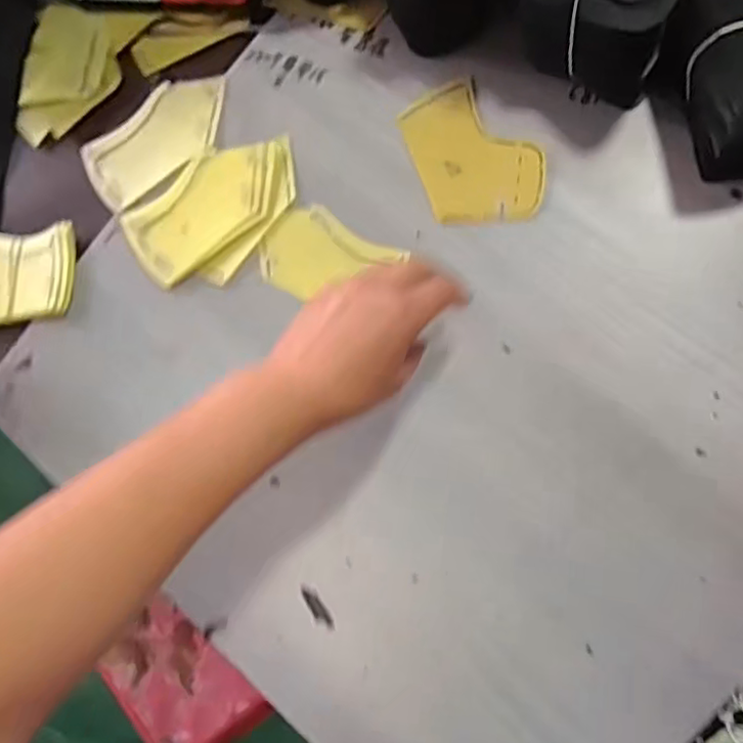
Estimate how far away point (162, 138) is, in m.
0.536
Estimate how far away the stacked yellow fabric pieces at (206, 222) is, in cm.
52.6
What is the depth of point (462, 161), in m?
0.498
